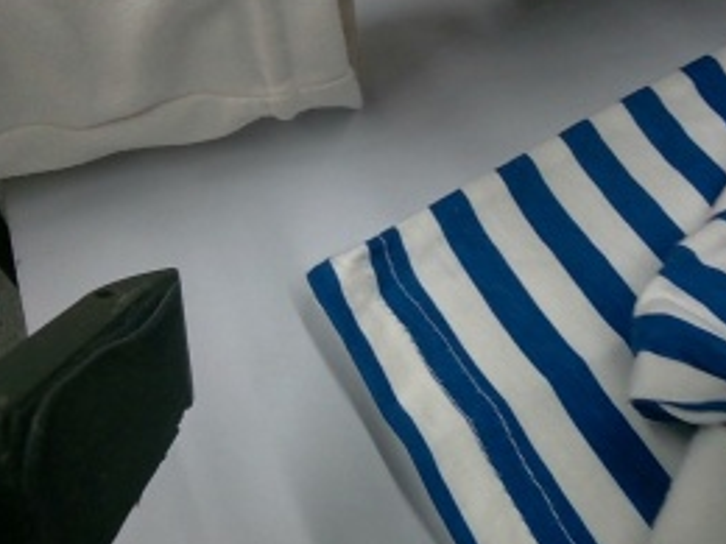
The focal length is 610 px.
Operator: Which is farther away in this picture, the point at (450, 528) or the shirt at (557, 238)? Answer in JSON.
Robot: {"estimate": "shirt at (557, 238)"}
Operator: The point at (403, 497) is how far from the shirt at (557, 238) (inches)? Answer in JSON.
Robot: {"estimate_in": 2.6}
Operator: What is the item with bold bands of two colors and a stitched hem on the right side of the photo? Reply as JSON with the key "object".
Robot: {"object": "striped fabric garment"}
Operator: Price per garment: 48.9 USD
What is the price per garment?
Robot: The price per garment is 48.9 USD.
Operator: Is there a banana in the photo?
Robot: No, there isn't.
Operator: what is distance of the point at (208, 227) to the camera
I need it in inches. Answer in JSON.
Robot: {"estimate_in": 6.3}
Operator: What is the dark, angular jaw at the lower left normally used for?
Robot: It is normally used for gripping and picking up objects.
